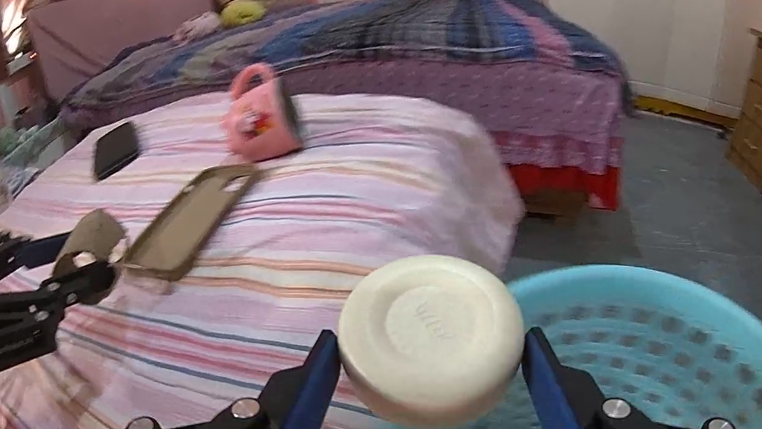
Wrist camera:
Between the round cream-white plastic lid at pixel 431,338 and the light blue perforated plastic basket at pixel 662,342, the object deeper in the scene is the light blue perforated plastic basket.
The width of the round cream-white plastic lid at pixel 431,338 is 5.5 cm.
